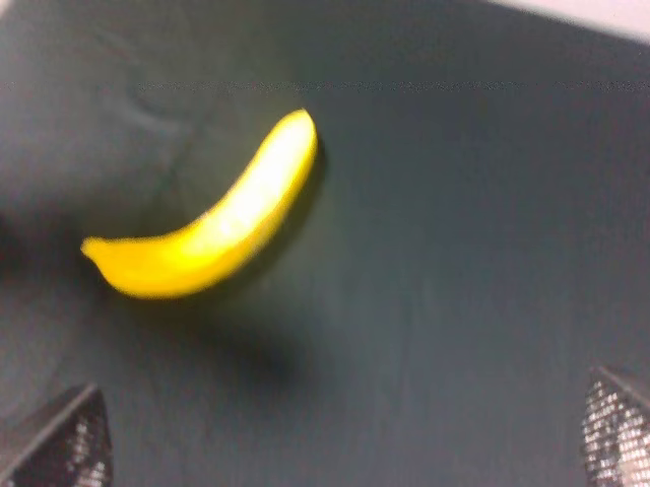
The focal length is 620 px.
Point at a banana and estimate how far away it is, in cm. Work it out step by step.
Pixel: (208, 228)
Opposite edges: (111, 286), (314, 161)
Apparent size = sqrt((314 - 111)^2 + (286 - 161)^2) = 238 px
Real size: about 17.3 cm
Distance from the camera = focal length * real size / apparent size = 620 * 17.3 / 238 = 45.1 cm
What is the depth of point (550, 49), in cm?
55.2
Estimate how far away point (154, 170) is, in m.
0.467
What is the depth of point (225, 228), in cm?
41.2
